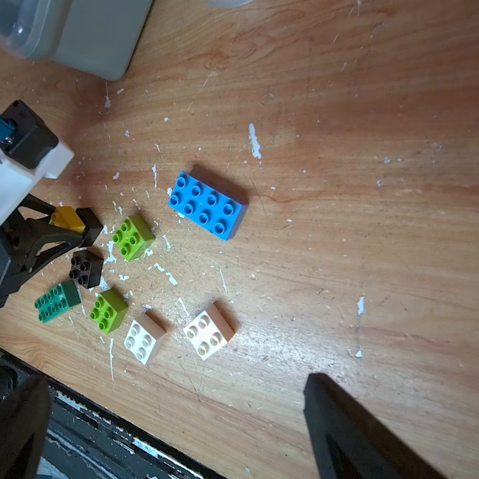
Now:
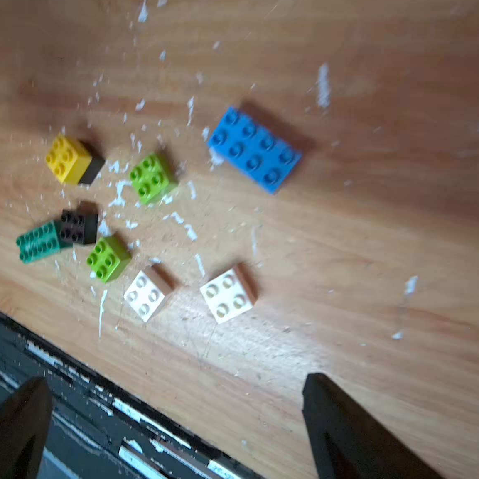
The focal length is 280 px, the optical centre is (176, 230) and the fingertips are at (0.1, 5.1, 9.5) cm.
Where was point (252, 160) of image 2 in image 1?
[204, 214]
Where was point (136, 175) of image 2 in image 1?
[117, 238]
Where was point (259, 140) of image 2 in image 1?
[206, 197]
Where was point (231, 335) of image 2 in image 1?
[219, 369]
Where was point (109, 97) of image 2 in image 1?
[92, 172]
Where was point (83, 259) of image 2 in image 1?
[88, 314]
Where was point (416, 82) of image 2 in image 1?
[327, 127]
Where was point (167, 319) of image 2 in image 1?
[165, 359]
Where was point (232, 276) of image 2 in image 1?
[206, 316]
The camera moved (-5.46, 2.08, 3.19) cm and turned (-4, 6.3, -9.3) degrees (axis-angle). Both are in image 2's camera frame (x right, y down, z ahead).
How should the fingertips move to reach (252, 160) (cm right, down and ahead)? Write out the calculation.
In image 1: (204, 214)
Lens distortion: small
With the camera's turn undone = (204, 214) rotated by (4, -6.3, 9.3) degrees = (177, 197)
Parallax in x = 177 - 252 = -75 px
Pixels from centre = 177 - 176 = 1 px
Depth = (focal length * move right - pixels from centre * move ahead) / parallax = (280 * (-5.46) - 1 * 3.19) / (-75) = (-1528.8 - 3.19) / (-75) = -1531.99 / (-75) = 20.4 cm
Right of the camera ≈ 5.6 cm
Down from the camera ≈ -4.8 cm
Offset = (right, down, depth) - fingertips = (5.6, -4.8, 20.4) - (0.1, 5.1, 9.5) = (5.5, -9.9, 10.9) cm
Would closing now pinch that exact spot? no
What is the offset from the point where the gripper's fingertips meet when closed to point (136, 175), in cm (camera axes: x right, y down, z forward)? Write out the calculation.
In image 1: (117, 238)
Lens distortion: small
With the camera's turn undone = (117, 238) rotated by (4, -6.3, 9.3) degrees = (85, 206)
Parallax in x = 85 - 136 = -51 px
Pixels from centre = 85 - 176 = -91 px
Depth = (focal length * move right - pixels from centre * move ahead) / parallax = (280 * (-5.46) - (-91) * 3.19) / (-51) = (-1528.8 - (-290.29)) / (-51) = -1238.51 / (-51) = 24.3 cm
Right of the camera ≈ -3.5 cm
Down from the camera ≈ -4.4 cm
Offset = (right, down, depth) - fingertips = (-3.5, -4.4, 24.3) - (0.1, 5.1, 9.5) = (-3.6, -9.5, 14.8) cm
Would closing now pinch that exact spot? no
